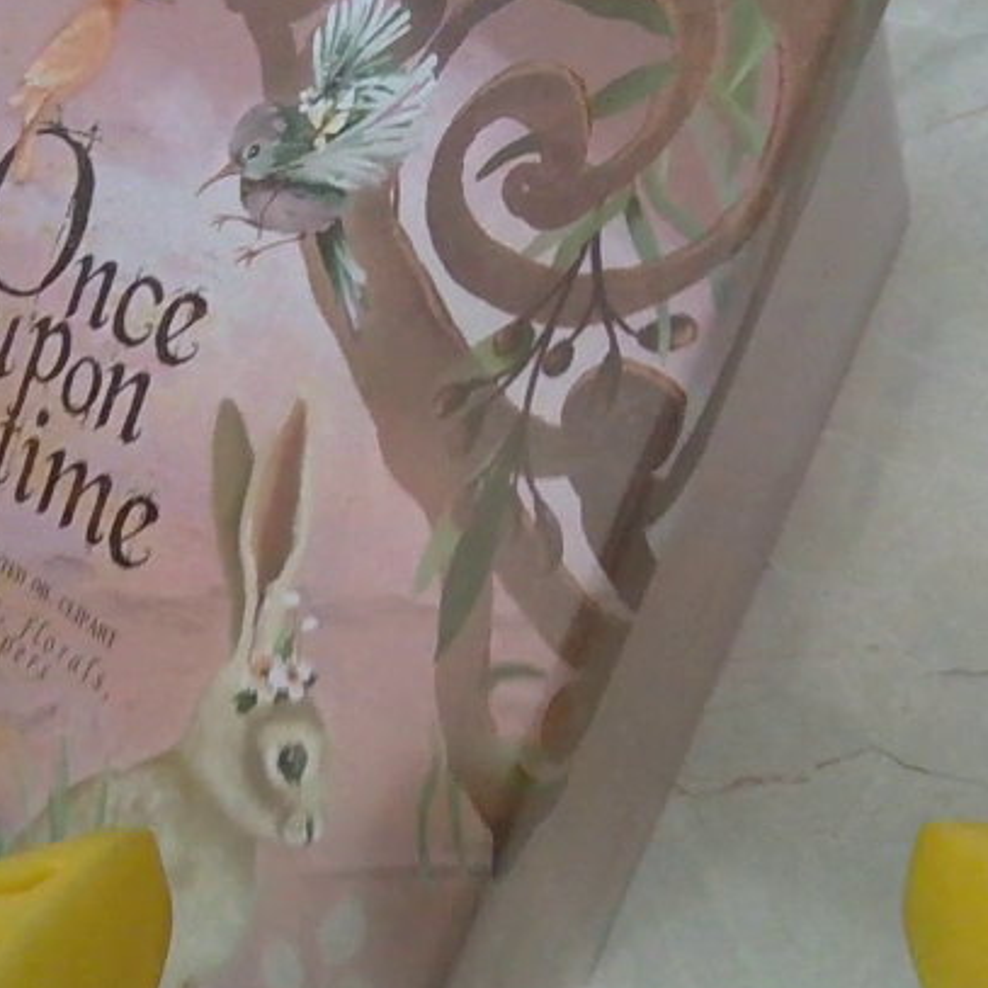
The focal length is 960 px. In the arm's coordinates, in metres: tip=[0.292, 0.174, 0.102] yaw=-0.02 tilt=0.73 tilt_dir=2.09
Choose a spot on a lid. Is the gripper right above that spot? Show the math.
Lid: at (239, 418)
Where the gripper would land: (739, 773)
Gap right in the image ~ -0.043 m
Gap up in the image ~ 0.052 m
Image right, in the arm's axes = (cos(yaw), sin(yaw)) = (cos(-0.02), sin(-0.02)) = (1.000, -0.020)
Image up, in the arm's axes = (-sin(yaw), cos(yaw)) = (0.020, 1.000)
Move = gap right * image right + gap up * image up = -0.043 * (1.000, -0.020) + 0.052 * (0.020, 1.000) = (-0.042, 0.053) m
New position = tip + move = (0.292, 0.174) + (-0.042, 0.053) = (0.250, 0.227) m
Distance to move = sqrt((-0.042)**2 + 0.053**2) = 0.068 m
Lined up (within 0.02 m)? 0.068 >= 0.02, so no
